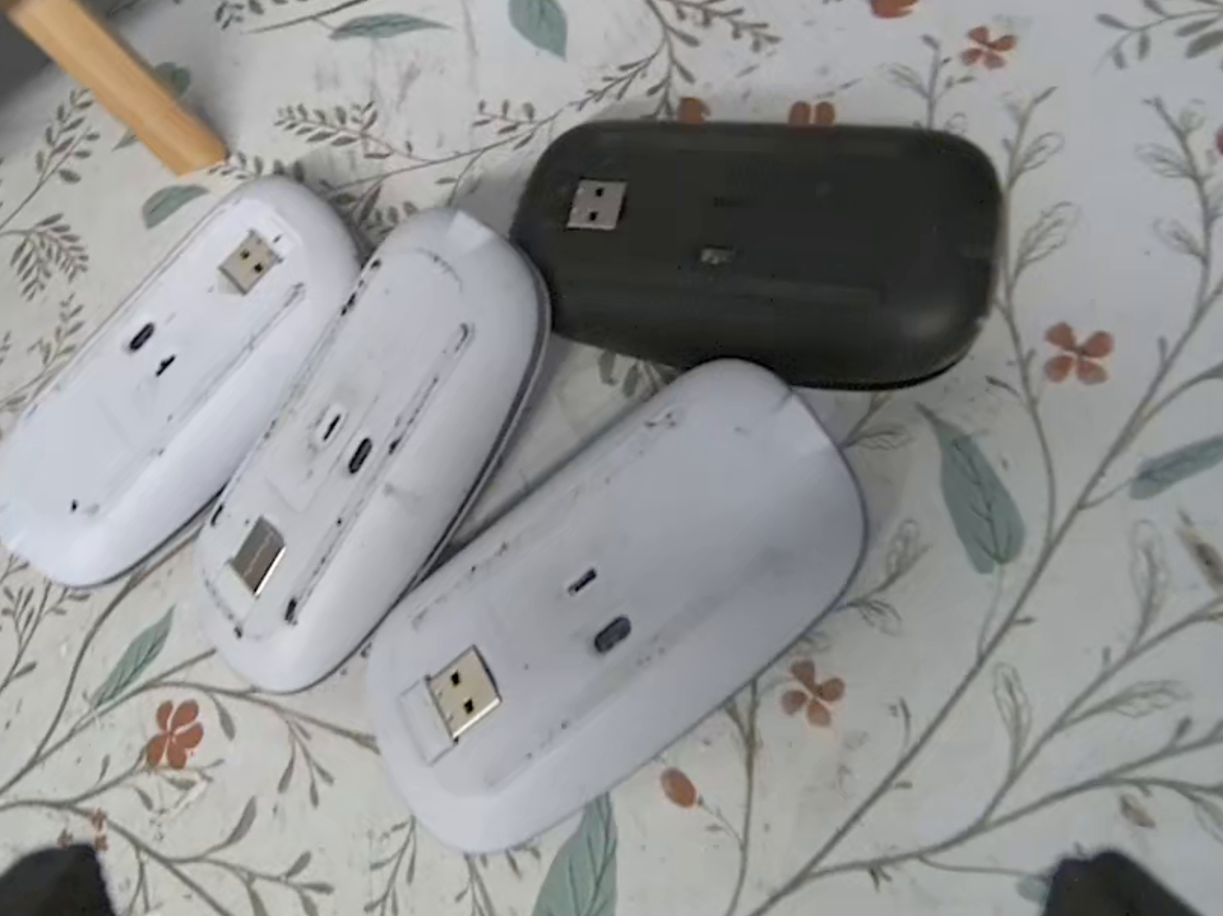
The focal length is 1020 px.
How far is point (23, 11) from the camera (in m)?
0.27
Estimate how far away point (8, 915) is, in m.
0.08
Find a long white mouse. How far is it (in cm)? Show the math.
Location: (674, 558)
Endpoints: (395, 786), (825, 435)
Size in the image = sqrt((825 - 395)^2 + (786 - 435)^2) = 555 px
Real size ≈ 11.0 cm
Depth = focal length * real size / size in the image = 1020 * 11.0 / 555 = 20.2 cm
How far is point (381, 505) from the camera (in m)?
0.23
